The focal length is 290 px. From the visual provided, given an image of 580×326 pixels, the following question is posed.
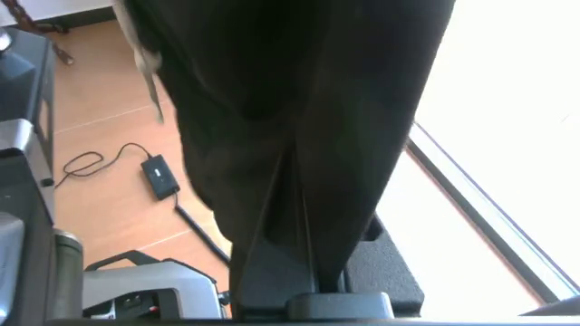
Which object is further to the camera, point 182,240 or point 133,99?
point 133,99

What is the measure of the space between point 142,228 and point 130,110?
78.0 cm

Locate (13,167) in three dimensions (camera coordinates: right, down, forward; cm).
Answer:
(-32.3, 0.6, 33.5)

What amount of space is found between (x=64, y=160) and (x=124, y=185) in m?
0.390

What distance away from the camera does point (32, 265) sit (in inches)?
11.41

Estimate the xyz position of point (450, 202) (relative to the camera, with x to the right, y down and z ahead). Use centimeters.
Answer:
(68.9, 16.8, 124.3)

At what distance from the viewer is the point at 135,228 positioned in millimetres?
1226

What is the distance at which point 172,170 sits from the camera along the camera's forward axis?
4.593ft

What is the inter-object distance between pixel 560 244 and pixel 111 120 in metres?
2.133

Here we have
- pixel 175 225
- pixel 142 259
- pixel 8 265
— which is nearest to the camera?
pixel 8 265

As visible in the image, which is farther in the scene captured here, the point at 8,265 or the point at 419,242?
the point at 419,242

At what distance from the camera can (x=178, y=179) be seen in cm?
136.3

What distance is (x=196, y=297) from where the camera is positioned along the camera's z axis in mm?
831

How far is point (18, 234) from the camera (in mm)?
296

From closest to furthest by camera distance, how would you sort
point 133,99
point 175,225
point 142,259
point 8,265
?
point 8,265
point 142,259
point 175,225
point 133,99

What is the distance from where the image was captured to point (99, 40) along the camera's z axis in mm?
2126

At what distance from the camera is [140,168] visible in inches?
55.57

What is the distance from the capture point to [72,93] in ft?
5.788

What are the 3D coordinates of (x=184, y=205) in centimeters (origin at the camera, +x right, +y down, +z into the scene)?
(-46.1, 18.5, 128.4)

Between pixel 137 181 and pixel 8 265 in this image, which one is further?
pixel 137 181

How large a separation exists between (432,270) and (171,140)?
4.352 feet

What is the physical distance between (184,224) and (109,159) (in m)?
0.579

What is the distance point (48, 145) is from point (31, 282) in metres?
0.197
